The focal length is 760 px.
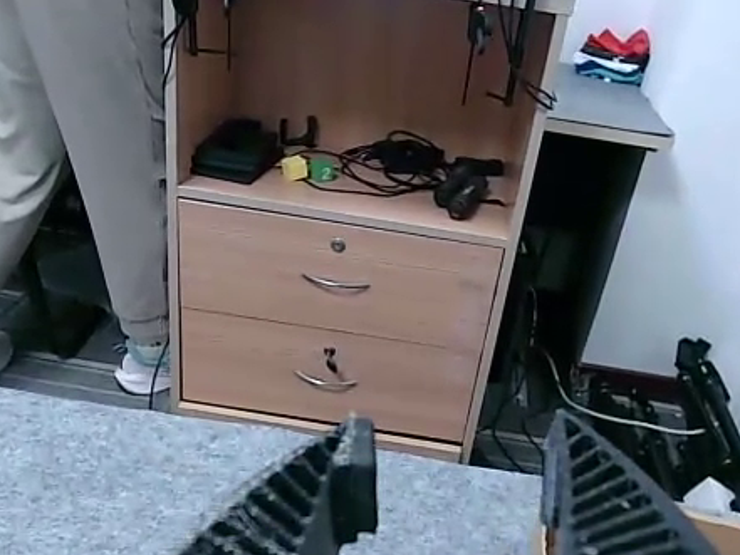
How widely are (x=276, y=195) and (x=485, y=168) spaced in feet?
1.18

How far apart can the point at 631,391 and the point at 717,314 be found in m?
0.24

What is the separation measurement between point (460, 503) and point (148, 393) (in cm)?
109.4

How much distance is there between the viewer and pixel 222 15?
4.071 feet

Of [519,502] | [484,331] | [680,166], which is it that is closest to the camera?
[519,502]

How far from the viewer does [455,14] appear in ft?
3.99

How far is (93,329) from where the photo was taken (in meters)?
1.65

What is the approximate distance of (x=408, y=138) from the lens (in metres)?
1.32

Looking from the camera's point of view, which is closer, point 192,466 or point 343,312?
point 192,466

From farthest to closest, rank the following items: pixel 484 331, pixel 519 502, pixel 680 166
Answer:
pixel 680 166, pixel 484 331, pixel 519 502

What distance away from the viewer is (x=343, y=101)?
51.81 inches

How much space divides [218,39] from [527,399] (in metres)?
0.88

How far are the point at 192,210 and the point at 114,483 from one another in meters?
0.74

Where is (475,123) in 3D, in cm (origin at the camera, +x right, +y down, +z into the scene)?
(18.0, -26.3, 130.0)

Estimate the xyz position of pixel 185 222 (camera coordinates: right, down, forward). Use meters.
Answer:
(-0.280, -0.084, 1.180)

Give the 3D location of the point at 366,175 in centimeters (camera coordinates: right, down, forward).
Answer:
(-0.5, -17.3, 129.7)

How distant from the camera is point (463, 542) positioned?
438 mm

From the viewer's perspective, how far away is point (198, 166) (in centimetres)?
122.8

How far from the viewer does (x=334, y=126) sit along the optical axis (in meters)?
1.34

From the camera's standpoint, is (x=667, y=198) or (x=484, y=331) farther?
(x=667, y=198)

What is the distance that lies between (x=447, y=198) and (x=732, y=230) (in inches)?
27.02

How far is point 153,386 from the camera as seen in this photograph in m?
1.45
